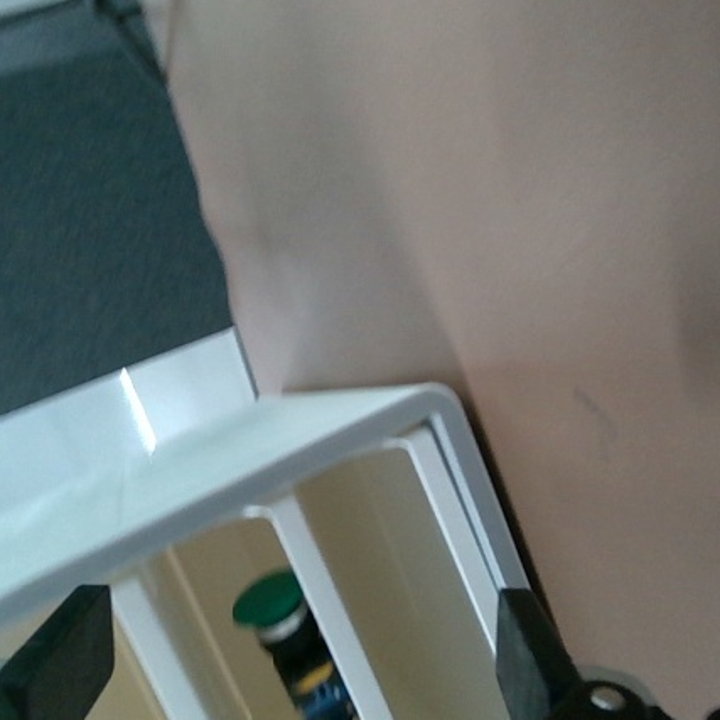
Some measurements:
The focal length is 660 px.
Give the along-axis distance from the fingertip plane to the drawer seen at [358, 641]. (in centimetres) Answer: 9.8
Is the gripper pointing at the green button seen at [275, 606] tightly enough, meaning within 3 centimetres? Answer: No.
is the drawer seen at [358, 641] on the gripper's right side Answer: Yes.
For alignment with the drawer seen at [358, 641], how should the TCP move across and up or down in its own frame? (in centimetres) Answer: right 1.5, down 5.5
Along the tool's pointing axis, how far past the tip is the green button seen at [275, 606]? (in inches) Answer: 5.2
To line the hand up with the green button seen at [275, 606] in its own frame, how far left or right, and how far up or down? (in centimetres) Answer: left 2.2, down 5.6
